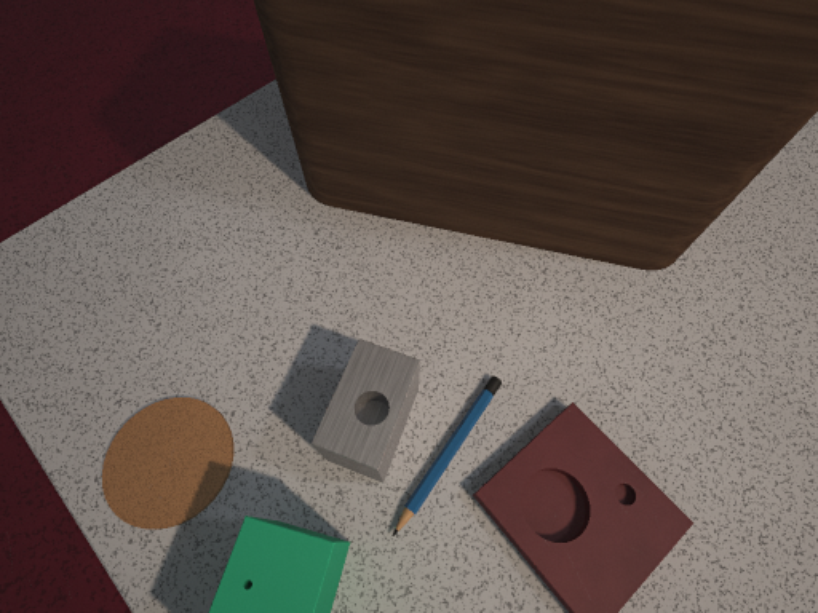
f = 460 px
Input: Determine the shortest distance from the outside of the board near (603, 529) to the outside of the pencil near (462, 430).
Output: 23 mm
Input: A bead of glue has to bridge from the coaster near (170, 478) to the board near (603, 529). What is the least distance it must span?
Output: 164 mm
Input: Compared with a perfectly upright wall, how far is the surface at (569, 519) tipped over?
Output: 90°
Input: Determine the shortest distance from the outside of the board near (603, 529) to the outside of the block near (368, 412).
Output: 58 mm
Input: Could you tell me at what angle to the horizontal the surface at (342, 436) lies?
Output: 0°
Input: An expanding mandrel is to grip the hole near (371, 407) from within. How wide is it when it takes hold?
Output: 21 mm
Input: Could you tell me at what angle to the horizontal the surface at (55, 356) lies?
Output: 0°
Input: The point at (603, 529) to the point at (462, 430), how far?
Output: 104 mm
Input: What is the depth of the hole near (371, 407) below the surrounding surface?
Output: 21 mm
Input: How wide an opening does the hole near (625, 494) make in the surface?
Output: 13 mm
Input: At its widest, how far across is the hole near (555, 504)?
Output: 44 mm
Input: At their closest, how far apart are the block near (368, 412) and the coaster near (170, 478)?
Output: 65 mm
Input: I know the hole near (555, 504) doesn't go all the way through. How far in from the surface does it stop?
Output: 9 mm
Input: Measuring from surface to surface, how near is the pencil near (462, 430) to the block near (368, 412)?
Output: 20 mm
